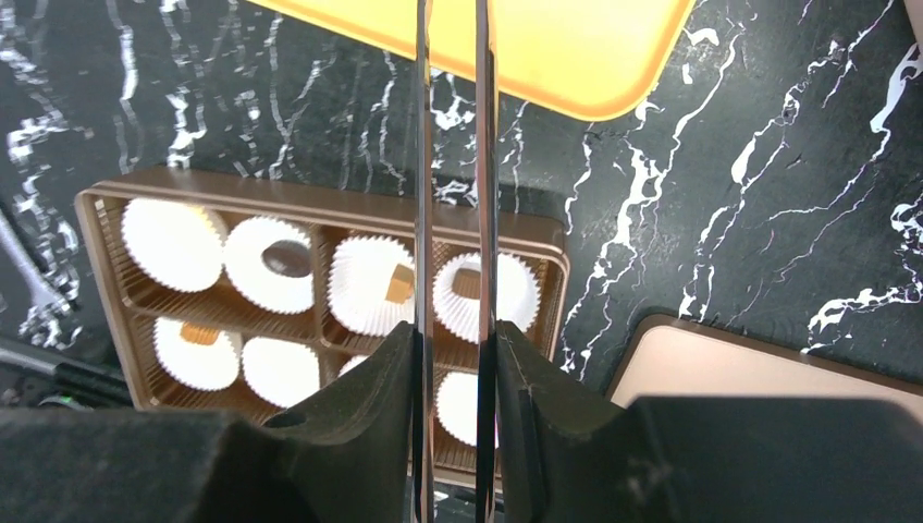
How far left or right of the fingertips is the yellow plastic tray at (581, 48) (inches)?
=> 2.9 in to the right
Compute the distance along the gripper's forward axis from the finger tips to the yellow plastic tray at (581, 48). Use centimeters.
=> 18.7 cm
